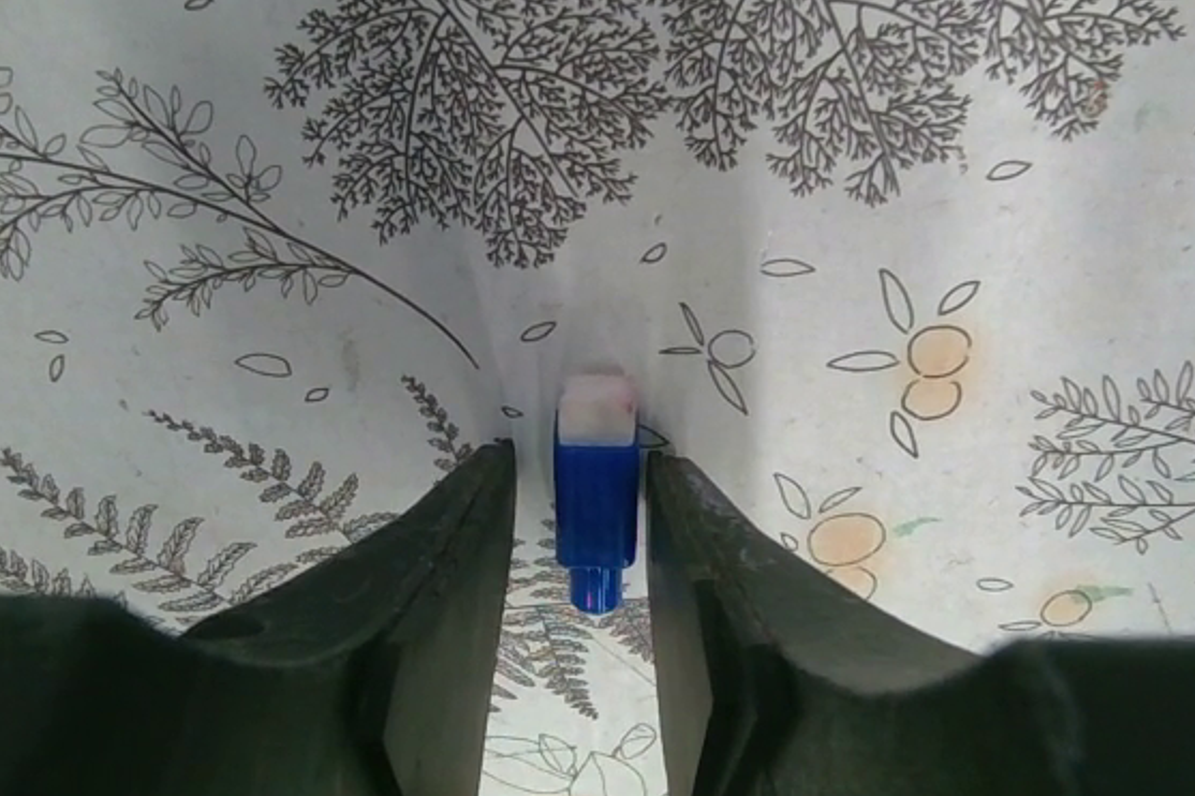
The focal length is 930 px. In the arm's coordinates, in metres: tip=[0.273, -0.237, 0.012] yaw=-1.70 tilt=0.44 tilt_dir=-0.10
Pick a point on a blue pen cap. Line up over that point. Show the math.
Blue pen cap: at (597, 507)
Going straight down, the gripper lands at: (570, 477)
Gap right in the image ≈ 0.004 m
Gap up in the image ≈ -0.002 m
Image right, in the arm's axes = (cos(yaw), sin(yaw)) = (cos(-1.70), sin(-1.70)) = (-0.129, -0.992)
Image up, in the arm's axes = (-sin(yaw), cos(yaw)) = (0.992, -0.129)
Move = gap right * image right + gap up * image up = 0.004 * (-0.129, -0.992) + (-0.002) * (0.992, -0.129) = (-0.003, -0.004) m
Target = tip + move = (0.273, -0.237) + (-0.003, -0.004) = (0.270, -0.241) m
Length of the move = sqrt((-0.003)^2 + (-0.004)^2) = 0.005 m
Lined up before the move (within 0.02 m)? 0.005 < 0.02, so yes
